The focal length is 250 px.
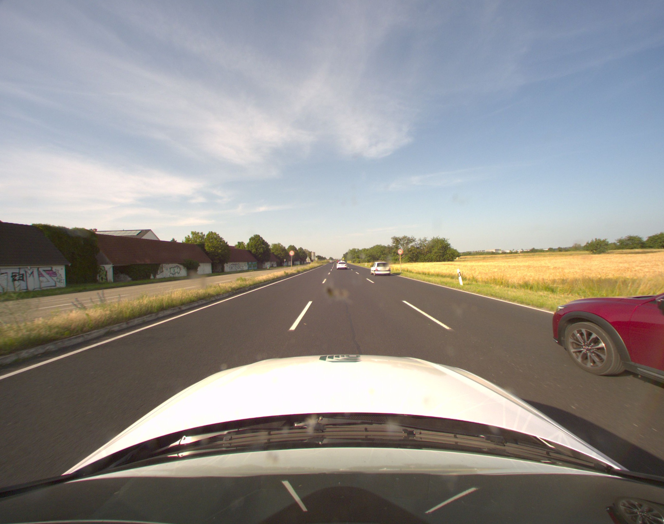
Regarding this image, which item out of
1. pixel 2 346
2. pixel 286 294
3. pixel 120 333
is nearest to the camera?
pixel 2 346

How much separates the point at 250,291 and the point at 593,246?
104031mm

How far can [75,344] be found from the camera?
491cm

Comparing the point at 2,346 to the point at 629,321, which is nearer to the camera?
the point at 629,321

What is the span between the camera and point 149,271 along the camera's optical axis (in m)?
37.7

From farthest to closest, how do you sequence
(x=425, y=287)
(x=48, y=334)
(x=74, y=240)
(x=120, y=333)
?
(x=74, y=240) → (x=425, y=287) → (x=120, y=333) → (x=48, y=334)

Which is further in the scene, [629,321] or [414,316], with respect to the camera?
[414,316]

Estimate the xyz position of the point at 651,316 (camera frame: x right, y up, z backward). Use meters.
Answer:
(3.47, -0.59, -2.65)

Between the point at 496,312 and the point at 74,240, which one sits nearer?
the point at 496,312

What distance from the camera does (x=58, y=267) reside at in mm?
26289

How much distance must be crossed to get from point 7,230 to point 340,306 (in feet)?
115

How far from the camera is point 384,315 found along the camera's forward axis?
6.89m

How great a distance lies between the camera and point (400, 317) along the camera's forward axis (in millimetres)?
6700

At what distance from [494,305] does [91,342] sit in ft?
34.7

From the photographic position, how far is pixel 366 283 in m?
16.5

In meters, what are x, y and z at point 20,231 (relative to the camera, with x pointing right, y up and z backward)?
(-30.65, 3.02, -25.34)

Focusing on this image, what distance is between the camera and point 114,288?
2434 cm

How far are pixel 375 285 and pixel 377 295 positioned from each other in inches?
170

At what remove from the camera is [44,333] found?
4.76 meters

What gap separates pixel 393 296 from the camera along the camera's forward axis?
1041cm

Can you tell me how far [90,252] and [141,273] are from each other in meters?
6.06

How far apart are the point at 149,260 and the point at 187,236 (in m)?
21.1

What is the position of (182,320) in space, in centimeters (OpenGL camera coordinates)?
(-405, -156, -689)
